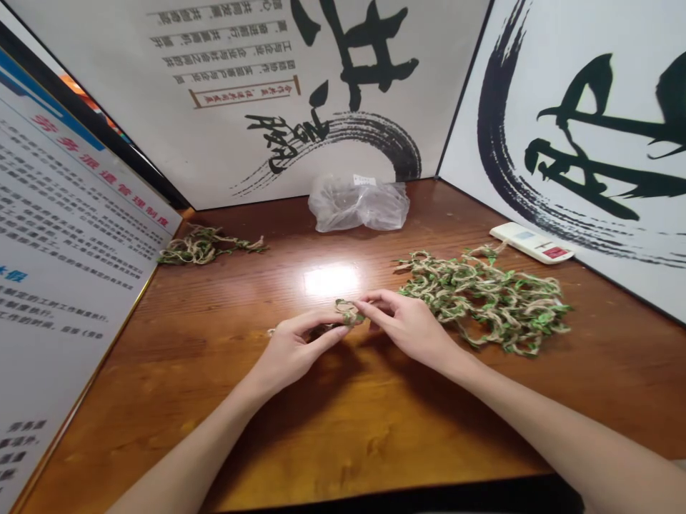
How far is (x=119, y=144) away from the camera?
501 mm

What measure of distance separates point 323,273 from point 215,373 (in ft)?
0.788

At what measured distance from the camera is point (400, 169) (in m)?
0.611

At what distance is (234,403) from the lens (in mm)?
213

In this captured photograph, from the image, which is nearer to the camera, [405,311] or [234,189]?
[405,311]

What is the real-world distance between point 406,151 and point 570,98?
0.301 meters

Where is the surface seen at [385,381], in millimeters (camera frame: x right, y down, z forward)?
(50, 197, 273)

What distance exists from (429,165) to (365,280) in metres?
0.484

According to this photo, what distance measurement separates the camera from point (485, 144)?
0.471 m

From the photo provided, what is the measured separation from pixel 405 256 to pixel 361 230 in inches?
4.90

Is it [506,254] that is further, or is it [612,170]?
[506,254]

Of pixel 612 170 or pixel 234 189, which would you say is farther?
pixel 234 189

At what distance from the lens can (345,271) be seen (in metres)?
0.401

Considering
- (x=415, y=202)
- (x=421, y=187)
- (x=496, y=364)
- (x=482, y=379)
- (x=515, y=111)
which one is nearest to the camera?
(x=482, y=379)

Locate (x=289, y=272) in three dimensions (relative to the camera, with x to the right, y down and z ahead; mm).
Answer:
(-99, 38, 412)

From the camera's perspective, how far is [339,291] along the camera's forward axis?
1.212ft

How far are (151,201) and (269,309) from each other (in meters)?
0.443

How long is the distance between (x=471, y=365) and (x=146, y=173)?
2.711 ft

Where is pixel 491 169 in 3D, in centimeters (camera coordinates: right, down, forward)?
(30.8, -24.2, 47.9)

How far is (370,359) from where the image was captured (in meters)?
0.294

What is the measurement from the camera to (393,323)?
24.3cm

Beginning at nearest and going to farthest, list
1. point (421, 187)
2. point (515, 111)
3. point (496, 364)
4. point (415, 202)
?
point (496, 364) → point (515, 111) → point (415, 202) → point (421, 187)

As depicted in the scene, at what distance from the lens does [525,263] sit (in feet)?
1.320
